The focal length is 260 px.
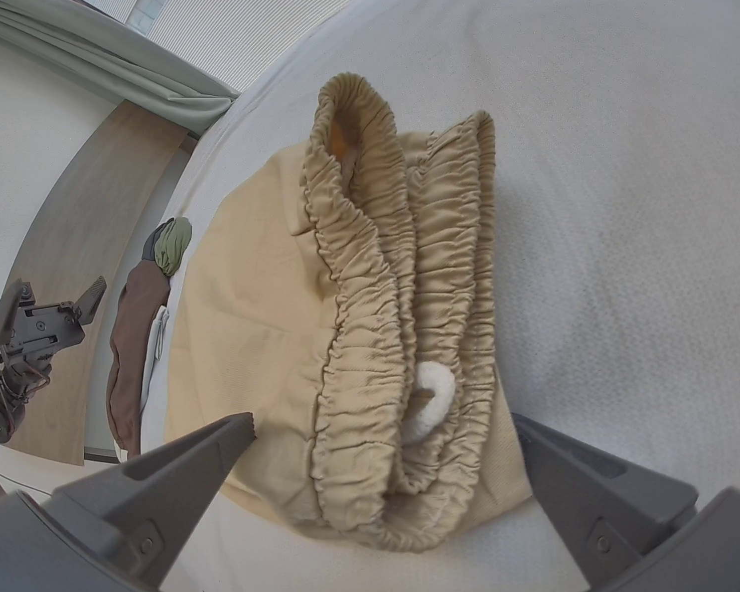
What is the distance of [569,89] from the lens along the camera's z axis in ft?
0.27

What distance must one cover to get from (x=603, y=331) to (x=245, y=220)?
0.20 m

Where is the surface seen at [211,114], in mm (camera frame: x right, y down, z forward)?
(-725, -822, 904)

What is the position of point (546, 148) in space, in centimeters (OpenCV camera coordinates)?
(7.4, -6.1, 8.5)

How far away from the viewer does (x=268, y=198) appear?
148 mm

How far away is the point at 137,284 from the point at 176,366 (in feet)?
1.45

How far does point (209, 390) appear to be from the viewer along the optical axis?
0.372ft

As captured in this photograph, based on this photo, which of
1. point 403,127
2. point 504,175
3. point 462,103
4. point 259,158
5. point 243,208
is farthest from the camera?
point 259,158

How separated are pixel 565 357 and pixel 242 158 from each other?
0.45 meters

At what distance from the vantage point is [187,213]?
50.0cm

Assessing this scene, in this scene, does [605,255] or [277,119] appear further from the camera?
[277,119]

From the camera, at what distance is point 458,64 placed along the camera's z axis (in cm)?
13.2

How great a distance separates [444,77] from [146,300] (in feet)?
1.81

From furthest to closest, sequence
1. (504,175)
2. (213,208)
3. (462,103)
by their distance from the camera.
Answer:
(213,208), (462,103), (504,175)

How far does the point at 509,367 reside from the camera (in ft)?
0.25

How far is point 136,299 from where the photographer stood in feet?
1.31

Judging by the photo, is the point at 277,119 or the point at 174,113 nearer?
the point at 277,119

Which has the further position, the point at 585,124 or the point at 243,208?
the point at 243,208

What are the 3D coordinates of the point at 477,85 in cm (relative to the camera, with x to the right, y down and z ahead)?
(6.3, -12.2, 11.7)

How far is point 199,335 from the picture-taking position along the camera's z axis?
13.3 centimetres

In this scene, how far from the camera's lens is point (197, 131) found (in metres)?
0.99

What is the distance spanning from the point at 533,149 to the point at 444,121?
5.7 centimetres

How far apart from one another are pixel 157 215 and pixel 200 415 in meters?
1.17
